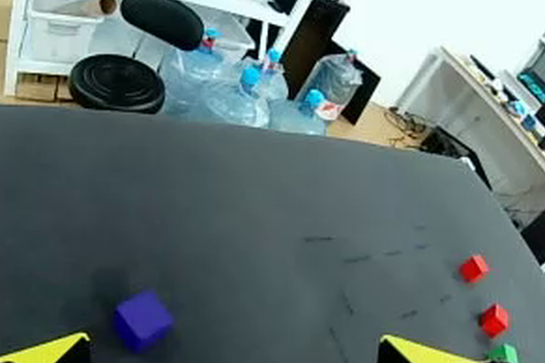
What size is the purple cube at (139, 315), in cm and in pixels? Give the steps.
True span ~ 3.4 cm
Endpoints: (129, 300), (156, 341)
Apparent span = sqrt((156 - 129)**2 + (341 - 300)**2) = 49 px
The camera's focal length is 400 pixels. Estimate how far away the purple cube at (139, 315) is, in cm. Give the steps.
Distance from the camera = focal length * true span / apparent span = 400 * 3.4 / 49 = 27.8 cm
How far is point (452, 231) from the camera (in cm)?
58.8
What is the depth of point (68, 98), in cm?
151.0
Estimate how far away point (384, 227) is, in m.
0.508
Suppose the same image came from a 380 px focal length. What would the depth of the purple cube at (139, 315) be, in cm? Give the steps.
Distance from the camera = focal length * true span / apparent span = 380 * 3.4 / 49 = 26.4 cm
